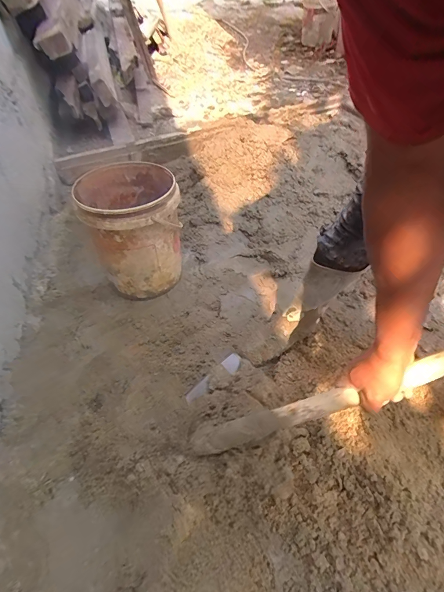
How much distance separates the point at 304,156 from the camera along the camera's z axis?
131.5 centimetres

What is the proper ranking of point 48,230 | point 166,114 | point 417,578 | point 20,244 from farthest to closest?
point 166,114 → point 48,230 → point 20,244 → point 417,578

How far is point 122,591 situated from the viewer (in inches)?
22.75

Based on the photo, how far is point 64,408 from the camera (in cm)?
83.9

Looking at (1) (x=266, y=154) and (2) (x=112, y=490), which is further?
(1) (x=266, y=154)

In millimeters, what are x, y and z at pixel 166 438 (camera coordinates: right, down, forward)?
(-135, 343, 780)

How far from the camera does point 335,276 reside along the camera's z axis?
0.772m

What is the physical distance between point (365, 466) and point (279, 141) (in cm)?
119.8

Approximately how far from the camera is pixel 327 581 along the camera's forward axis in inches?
24.16

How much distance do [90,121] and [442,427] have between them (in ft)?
7.545

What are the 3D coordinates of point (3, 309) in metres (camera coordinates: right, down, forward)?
(-0.571, 0.034, 0.846)

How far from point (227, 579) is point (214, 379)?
36.2 cm

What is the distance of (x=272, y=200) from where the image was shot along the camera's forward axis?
127.1 cm

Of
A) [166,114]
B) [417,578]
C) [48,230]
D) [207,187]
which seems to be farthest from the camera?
[166,114]

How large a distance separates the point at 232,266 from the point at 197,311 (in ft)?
0.802

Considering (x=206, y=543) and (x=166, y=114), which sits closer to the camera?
(x=206, y=543)

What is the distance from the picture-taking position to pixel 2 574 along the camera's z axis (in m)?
0.568

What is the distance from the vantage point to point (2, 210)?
0.958 meters

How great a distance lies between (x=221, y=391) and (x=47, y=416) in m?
0.449

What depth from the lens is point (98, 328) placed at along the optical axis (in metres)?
1.029

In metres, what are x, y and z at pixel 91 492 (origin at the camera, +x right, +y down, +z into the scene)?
(-0.280, 0.423, 0.696)

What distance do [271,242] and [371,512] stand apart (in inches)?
33.61
